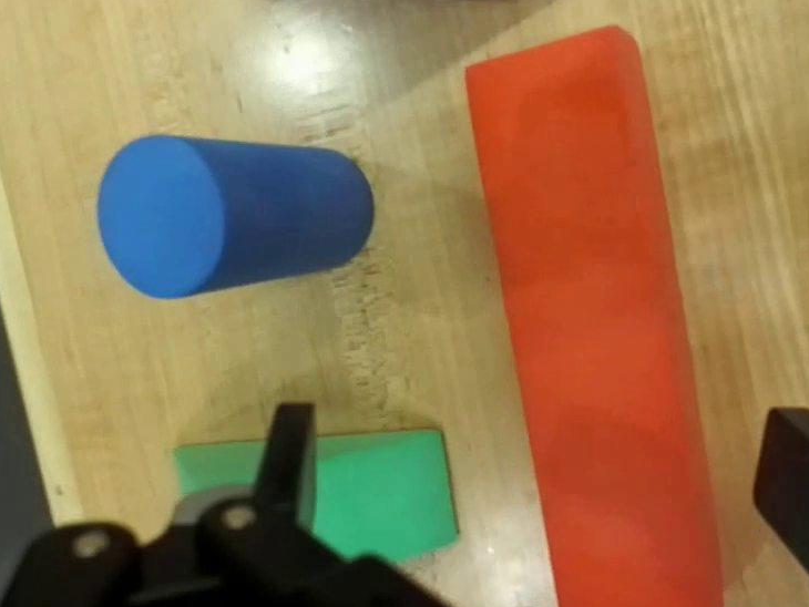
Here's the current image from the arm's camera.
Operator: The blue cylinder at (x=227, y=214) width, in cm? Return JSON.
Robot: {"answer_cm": 3.5}
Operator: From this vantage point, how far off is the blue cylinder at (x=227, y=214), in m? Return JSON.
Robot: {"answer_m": 0.184}
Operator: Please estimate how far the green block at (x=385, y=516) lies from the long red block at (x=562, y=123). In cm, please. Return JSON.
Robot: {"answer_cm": 12.7}
